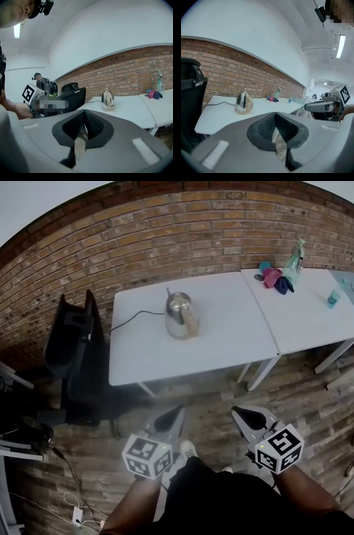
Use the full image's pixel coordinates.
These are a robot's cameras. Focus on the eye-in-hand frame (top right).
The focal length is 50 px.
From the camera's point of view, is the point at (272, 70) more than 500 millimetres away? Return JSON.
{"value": true}
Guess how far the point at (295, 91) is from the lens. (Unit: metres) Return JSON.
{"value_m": 2.041}
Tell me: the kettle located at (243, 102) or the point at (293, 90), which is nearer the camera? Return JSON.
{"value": "kettle located at (243, 102)"}
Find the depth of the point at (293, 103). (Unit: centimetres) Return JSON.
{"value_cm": 108.0}
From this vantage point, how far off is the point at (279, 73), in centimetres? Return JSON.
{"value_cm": 125.0}
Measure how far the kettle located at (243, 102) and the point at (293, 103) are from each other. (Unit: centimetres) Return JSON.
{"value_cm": 106.7}
